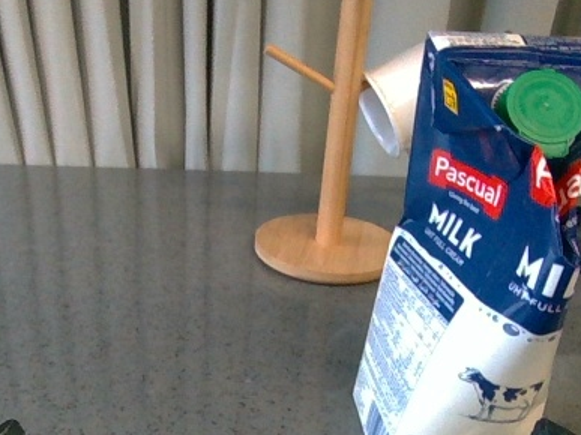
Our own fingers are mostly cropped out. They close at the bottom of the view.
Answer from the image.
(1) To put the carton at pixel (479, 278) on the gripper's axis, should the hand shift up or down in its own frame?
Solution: down
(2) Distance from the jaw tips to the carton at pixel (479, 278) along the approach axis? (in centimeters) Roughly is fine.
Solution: about 14 cm
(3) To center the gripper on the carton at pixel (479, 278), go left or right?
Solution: right
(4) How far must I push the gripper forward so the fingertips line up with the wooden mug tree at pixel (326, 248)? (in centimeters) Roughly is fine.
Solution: about 39 cm
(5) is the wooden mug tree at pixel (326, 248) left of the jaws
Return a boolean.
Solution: false
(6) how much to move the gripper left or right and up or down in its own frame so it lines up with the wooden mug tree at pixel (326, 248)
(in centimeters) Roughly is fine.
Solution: 9 cm right and 15 cm down
